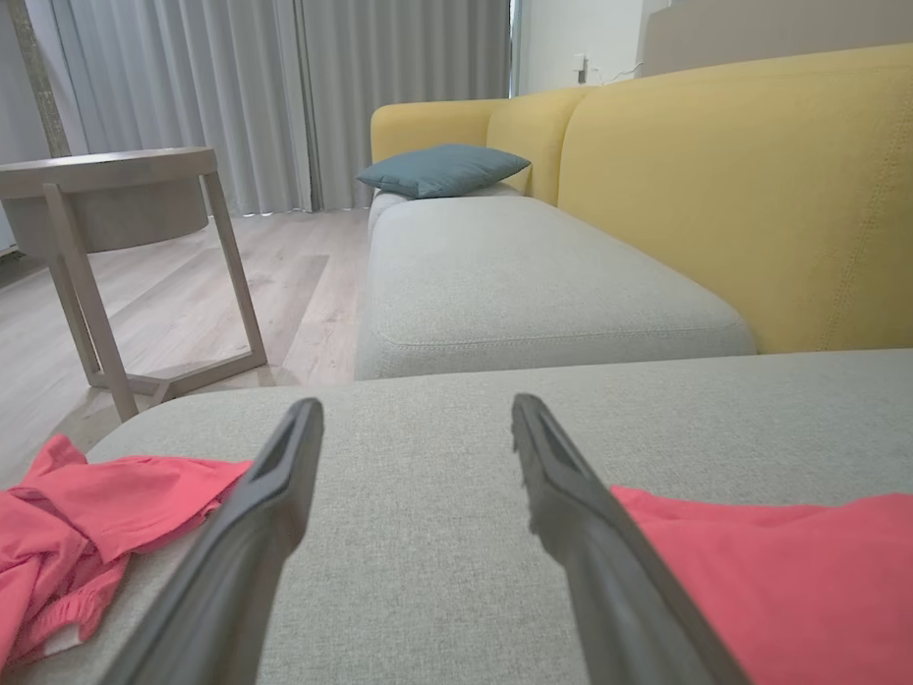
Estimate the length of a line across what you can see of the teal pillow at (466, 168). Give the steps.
Real size ~ 66.2 cm
Edge pixels: (357, 178), (530, 163)
Size in the image = sqrt((530 - 357)**2 + (178 - 163)**2) = 174 px
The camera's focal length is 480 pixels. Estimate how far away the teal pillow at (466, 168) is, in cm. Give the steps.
Depth = focal length * real size / size in the image = 480 * 66.2 / 174 = 182.6 cm
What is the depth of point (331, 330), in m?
1.582
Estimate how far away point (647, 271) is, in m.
0.805
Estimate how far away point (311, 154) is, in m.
3.571
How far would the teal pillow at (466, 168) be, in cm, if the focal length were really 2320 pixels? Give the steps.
Depth = focal length * real size / size in the image = 2320 * 66.2 / 174 = 882.7 cm
